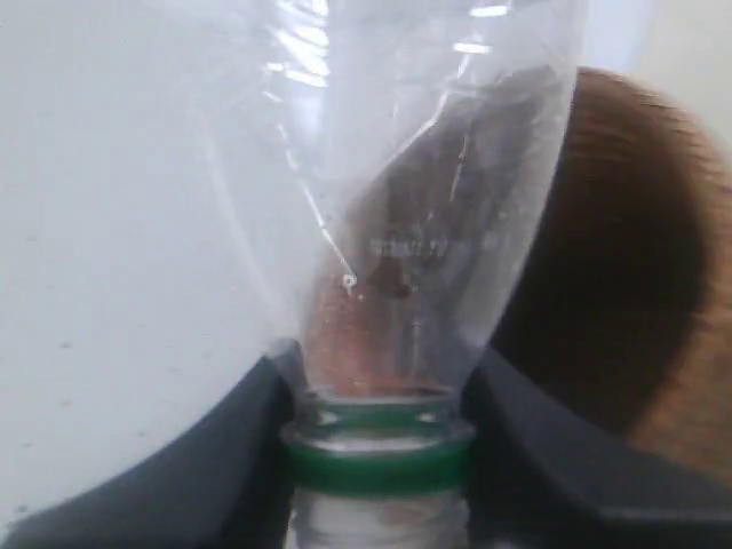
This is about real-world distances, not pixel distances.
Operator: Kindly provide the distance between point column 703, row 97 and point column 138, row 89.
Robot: 50.7 centimetres
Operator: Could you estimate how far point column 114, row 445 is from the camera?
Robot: 33.3 centimetres
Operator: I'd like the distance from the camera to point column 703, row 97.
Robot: 54.3 centimetres
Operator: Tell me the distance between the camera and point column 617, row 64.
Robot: 56.7 centimetres
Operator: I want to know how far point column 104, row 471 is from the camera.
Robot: 33.2 centimetres
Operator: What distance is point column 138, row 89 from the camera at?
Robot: 31.5 centimetres
